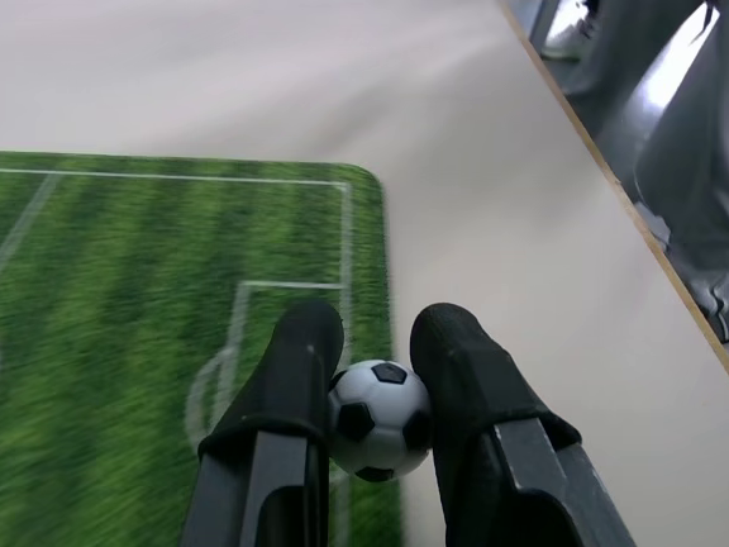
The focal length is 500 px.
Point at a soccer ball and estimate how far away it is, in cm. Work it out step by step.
Location: (380, 440)
Endpoints: (380, 360), (380, 480)
Span in pixels = 480 - 360 = 120 px
True span ≈ 2.1 cm
Distance = focal length * true span / span in pixels = 500 * 2.1 / 120 = 8.8 cm
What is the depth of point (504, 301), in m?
0.147
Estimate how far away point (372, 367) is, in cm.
8.8
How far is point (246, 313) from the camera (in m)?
0.143
